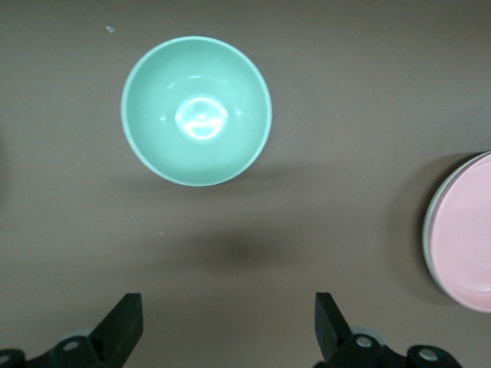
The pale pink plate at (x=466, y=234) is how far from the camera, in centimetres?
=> 35.7 centimetres
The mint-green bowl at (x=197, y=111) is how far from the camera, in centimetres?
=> 31.3 centimetres
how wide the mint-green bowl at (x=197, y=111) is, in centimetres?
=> 13.3 centimetres
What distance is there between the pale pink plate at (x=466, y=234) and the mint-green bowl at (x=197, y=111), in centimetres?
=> 34.9 centimetres
